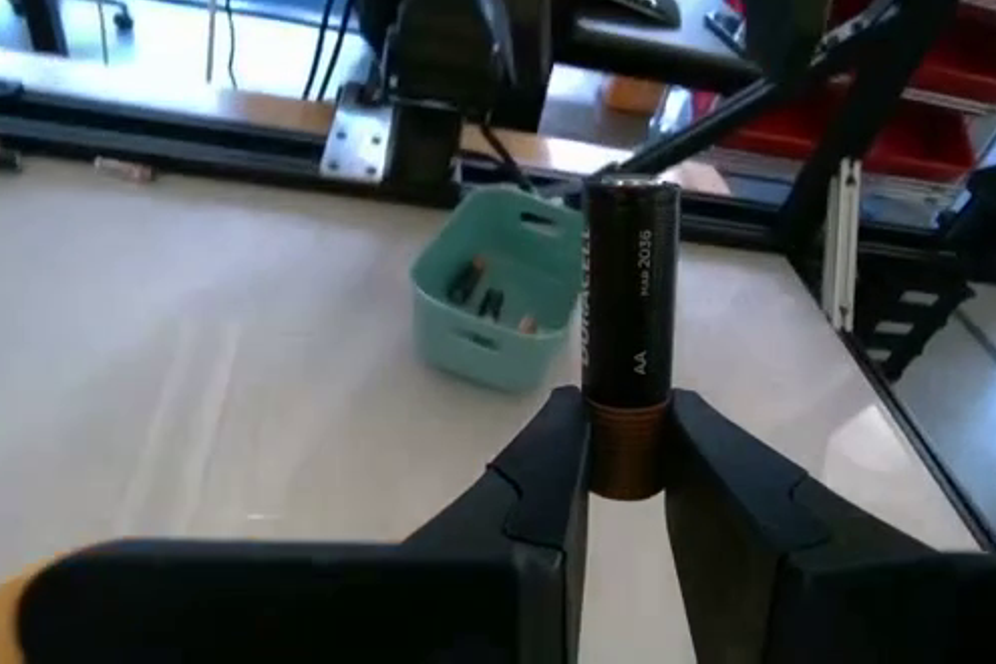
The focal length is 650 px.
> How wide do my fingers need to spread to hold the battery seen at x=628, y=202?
13 millimetres
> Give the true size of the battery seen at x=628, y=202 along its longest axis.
48 millimetres
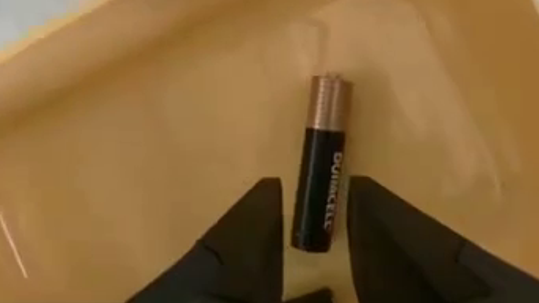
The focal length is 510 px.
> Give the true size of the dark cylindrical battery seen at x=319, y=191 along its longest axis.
43 millimetres
